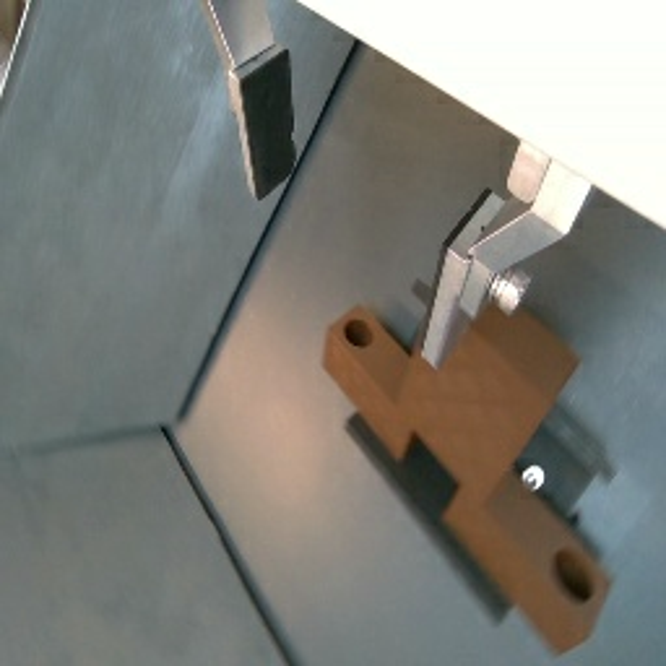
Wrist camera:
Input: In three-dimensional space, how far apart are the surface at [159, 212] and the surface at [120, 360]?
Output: About 11.0 cm
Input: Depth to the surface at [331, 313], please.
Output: About 31.9 cm
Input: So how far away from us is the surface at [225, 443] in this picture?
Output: About 36.4 cm
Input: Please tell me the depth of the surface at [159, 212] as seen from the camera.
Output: About 33.7 cm
